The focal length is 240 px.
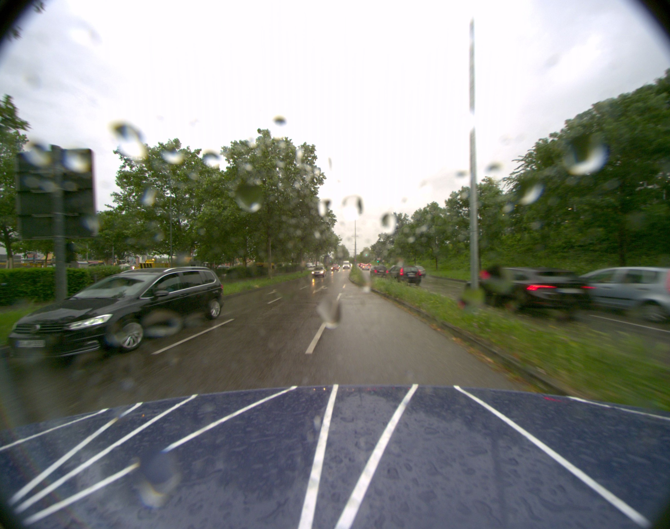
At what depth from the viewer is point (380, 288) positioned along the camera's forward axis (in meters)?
12.2

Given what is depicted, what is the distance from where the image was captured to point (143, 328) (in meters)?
4.96

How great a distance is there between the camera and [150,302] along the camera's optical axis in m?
5.18

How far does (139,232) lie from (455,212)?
105 ft

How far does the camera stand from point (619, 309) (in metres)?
5.25

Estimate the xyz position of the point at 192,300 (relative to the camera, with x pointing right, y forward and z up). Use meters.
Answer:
(-3.91, 6.40, -0.91)

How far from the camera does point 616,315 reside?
17.2 feet

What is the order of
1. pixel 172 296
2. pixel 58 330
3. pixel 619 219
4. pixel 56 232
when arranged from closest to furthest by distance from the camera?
1. pixel 58 330
2. pixel 172 296
3. pixel 56 232
4. pixel 619 219

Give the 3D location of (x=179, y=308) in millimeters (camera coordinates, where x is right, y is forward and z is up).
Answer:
(-3892, 5849, -1018)

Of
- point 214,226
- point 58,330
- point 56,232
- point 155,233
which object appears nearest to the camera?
point 58,330

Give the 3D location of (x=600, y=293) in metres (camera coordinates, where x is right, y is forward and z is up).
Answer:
(5.97, 5.33, -0.58)

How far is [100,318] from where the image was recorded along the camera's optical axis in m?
4.27

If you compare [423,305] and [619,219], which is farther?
[619,219]

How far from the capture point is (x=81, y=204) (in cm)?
703

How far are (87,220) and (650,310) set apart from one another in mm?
16030

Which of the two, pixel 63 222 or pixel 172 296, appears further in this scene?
pixel 63 222

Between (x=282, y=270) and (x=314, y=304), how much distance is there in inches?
1695

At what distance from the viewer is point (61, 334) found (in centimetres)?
396

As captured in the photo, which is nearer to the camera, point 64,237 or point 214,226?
point 64,237

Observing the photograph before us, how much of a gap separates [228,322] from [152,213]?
2002 cm

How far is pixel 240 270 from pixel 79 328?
30.7 metres

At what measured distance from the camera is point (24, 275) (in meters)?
11.7

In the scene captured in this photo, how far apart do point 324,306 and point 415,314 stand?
12.4ft
